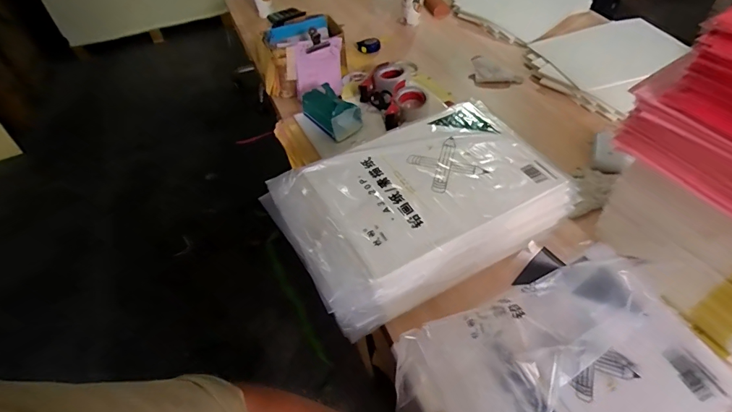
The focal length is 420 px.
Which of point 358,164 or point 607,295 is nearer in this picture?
point 607,295

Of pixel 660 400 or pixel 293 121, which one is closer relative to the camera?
pixel 660 400

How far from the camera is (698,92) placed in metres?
0.548

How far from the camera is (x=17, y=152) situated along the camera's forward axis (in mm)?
2102

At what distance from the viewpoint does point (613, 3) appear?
1.844 metres

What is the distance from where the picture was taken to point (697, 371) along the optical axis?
2.252ft

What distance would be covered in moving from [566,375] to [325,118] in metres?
0.758

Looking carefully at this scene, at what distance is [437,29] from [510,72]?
316mm

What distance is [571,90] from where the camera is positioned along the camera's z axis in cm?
114.4

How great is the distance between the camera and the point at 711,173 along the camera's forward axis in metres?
0.581

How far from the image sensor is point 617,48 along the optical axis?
3.907ft

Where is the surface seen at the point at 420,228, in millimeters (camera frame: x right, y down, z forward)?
(93, 37, 712)

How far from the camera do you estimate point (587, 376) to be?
2.282ft

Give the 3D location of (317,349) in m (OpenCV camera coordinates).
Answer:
(-0.170, 0.500, 1.460)

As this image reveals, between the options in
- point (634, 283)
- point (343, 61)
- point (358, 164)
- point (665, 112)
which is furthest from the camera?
point (343, 61)

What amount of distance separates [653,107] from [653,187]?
0.141 metres

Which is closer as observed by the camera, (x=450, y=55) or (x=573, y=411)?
(x=573, y=411)

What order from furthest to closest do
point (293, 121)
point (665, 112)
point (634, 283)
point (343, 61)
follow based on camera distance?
1. point (343, 61)
2. point (293, 121)
3. point (634, 283)
4. point (665, 112)

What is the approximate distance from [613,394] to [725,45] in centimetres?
53.3

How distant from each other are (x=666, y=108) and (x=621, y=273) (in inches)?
10.07

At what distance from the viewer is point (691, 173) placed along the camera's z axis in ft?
1.988

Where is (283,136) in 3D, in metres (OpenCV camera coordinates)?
(-0.212, -0.179, 1.073)

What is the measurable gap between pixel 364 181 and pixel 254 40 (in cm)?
99.1
